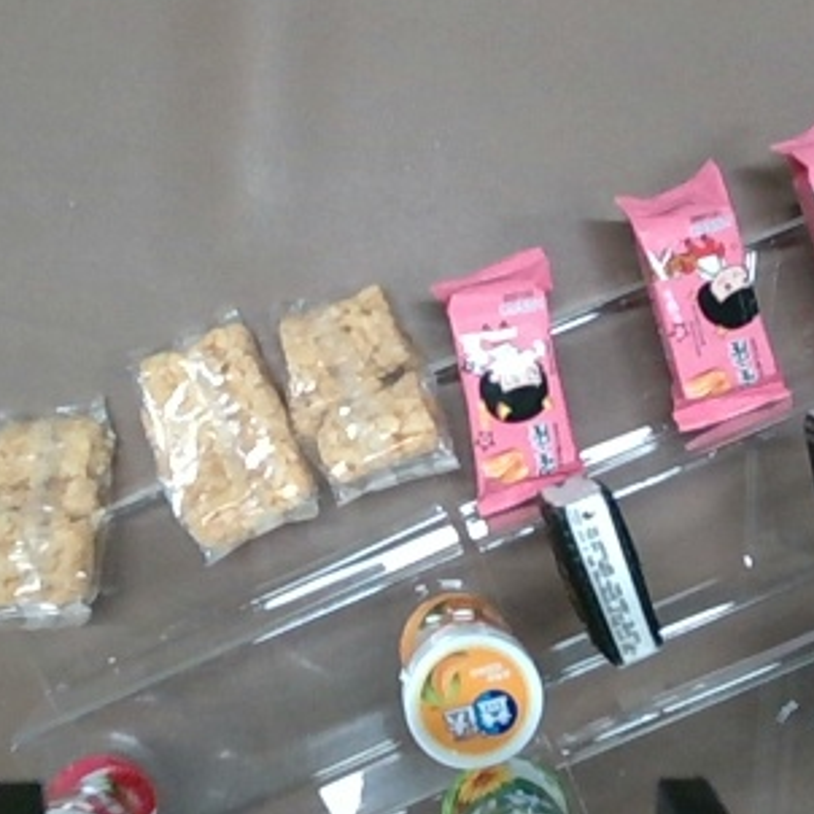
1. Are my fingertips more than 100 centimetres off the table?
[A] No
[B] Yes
[A] No
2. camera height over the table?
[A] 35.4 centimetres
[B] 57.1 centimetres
[B] 57.1 centimetres
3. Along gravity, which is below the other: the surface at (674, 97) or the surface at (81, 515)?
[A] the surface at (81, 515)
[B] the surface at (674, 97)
[B] the surface at (674, 97)
